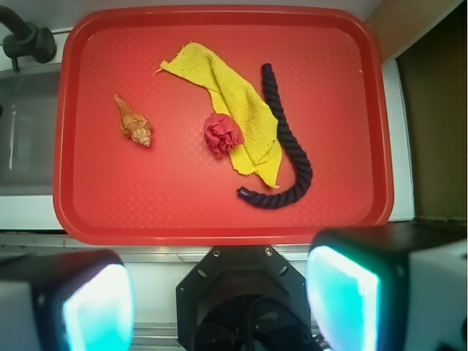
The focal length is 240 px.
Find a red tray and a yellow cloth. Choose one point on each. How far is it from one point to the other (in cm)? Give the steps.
Red tray: pixel (219, 220), depth ≈ 30.4 cm
Yellow cloth: pixel (238, 110), depth ≈ 30.7 cm
Difference in the image plane ≈ 14.2 cm
Depth difference = 30.7 - 30.4 = 0.3 cm
Distance = √(difference in the image plane² + depth difference²) = √(14.2² + 0.3²) = 14.2 cm
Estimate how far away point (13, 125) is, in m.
0.33
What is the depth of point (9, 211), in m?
0.32
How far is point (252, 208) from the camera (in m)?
0.30
